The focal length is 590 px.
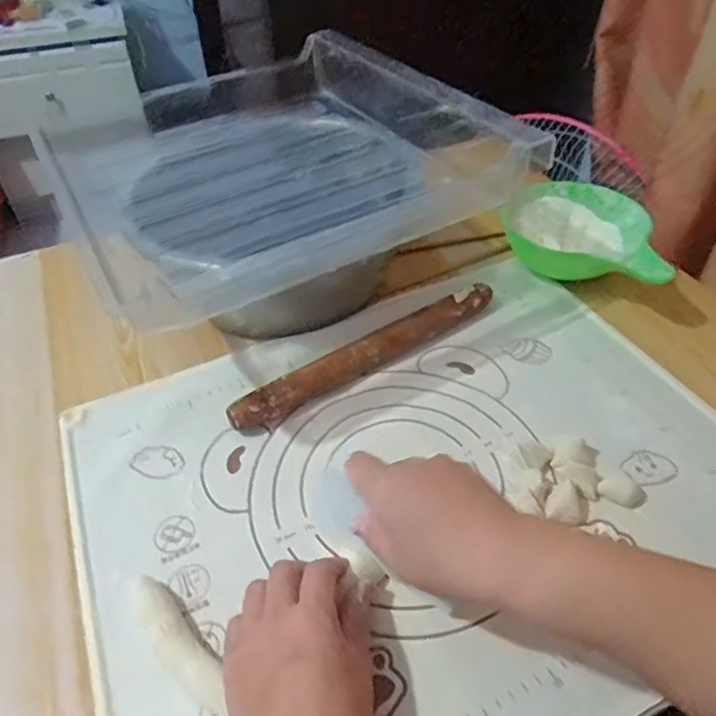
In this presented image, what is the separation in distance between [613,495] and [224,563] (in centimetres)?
29.0

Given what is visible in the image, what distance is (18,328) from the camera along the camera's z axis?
0.62 metres

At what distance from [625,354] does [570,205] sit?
0.21 m

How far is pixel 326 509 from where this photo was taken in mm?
448

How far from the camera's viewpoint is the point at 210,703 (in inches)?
13.85

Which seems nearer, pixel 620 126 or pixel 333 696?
pixel 333 696

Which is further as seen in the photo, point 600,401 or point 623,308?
point 623,308

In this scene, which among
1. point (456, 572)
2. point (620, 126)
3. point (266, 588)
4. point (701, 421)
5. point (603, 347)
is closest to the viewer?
point (456, 572)

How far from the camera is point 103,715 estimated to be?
355 millimetres

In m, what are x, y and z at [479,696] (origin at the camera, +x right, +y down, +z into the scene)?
(0.072, 0.201, 0.352)

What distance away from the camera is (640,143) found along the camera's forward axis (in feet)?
2.79

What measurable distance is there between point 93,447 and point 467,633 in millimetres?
334

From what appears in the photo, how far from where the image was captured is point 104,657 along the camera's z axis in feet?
1.24

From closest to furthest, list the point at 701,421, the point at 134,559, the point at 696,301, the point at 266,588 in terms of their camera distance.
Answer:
the point at 266,588, the point at 134,559, the point at 701,421, the point at 696,301

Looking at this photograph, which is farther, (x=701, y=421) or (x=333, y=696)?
(x=701, y=421)

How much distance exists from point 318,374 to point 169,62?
164.2 cm

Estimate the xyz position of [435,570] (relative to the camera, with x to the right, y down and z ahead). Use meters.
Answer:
(0.040, 0.110, 0.306)

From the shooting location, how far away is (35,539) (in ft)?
1.45

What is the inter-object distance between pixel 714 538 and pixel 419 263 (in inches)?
15.15

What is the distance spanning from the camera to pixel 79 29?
5.007ft

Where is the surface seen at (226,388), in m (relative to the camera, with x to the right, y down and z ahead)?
(-0.119, 0.028, 0.536)

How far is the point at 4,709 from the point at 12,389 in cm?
28.9

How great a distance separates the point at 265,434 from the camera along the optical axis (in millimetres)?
502
